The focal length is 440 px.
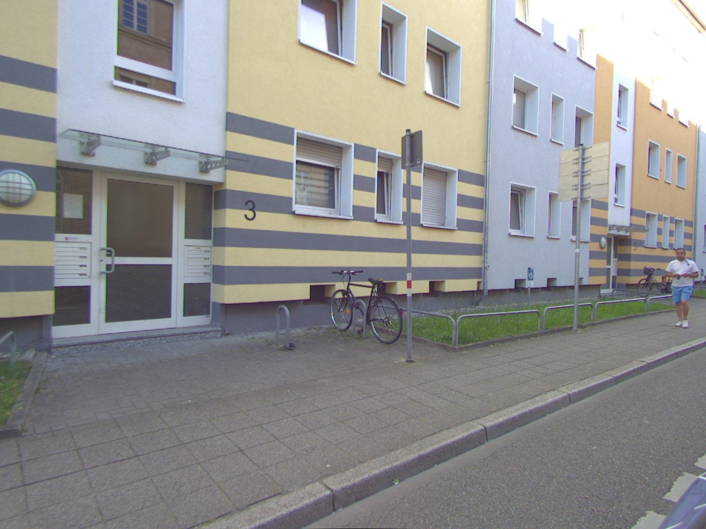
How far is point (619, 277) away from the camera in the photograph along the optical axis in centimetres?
1672

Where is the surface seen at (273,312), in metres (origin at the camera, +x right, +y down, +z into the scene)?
(-1.31, 0.76, 7.24)

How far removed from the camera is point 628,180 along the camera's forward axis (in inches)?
629

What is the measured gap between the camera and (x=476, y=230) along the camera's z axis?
1070cm

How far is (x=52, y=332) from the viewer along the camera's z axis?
5396mm

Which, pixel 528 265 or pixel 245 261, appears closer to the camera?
pixel 245 261

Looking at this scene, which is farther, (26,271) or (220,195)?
(220,195)

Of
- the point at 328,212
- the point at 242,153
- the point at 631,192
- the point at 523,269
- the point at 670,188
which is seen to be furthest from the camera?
the point at 670,188

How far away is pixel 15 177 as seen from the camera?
489cm

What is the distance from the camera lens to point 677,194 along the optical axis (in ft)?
62.3

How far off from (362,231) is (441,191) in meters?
2.86

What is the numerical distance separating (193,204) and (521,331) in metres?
5.84

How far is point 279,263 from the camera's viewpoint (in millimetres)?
7175

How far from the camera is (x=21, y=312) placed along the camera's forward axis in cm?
503

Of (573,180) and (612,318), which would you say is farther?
(612,318)

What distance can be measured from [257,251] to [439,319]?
3380mm

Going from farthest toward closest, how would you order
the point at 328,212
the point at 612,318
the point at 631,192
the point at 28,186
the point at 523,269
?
the point at 631,192 > the point at 523,269 > the point at 612,318 > the point at 328,212 > the point at 28,186

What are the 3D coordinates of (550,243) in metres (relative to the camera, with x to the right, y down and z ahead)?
(5.84, -0.60, 12.82)

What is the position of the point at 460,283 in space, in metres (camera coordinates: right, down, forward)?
(2.56, 0.43, 10.37)

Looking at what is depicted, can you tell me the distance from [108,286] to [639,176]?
59.0ft

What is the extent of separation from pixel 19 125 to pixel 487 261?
9.10 meters

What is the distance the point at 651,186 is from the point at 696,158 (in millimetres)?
5600

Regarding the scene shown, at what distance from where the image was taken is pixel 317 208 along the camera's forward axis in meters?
8.05
